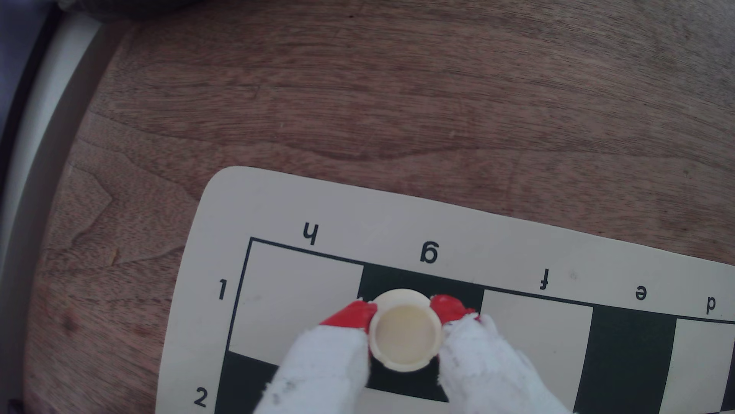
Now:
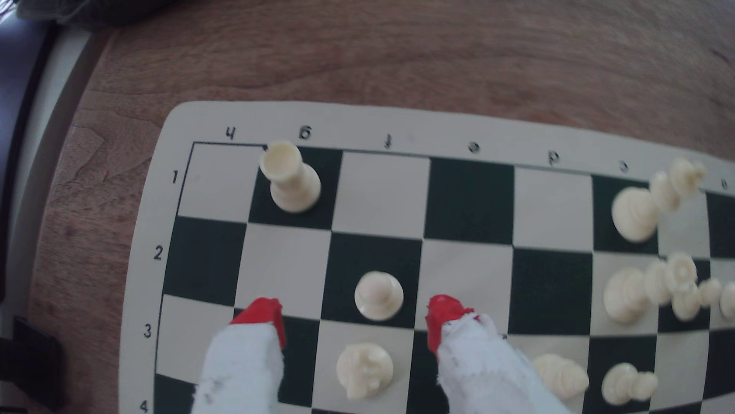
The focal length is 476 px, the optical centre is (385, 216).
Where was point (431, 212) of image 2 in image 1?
[584, 379]
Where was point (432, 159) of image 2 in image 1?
[595, 308]
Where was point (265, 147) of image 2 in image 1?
[366, 267]
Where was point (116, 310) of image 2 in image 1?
out of view
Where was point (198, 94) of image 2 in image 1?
[255, 154]
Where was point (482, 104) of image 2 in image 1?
[652, 227]
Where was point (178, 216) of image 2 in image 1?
[229, 352]
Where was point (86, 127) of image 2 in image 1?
[86, 172]
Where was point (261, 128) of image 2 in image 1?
[360, 234]
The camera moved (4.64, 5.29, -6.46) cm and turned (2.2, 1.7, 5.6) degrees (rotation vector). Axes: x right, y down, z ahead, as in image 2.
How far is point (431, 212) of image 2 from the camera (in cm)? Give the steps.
Same point in image 1: (584, 379)
Lens distortion: too large to triangulate
Estimated depth ≈ 19.6 cm
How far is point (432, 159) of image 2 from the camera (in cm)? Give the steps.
Same point in image 1: (595, 308)
Lens distortion: too large to triangulate
Estimated depth ≈ 20.3 cm
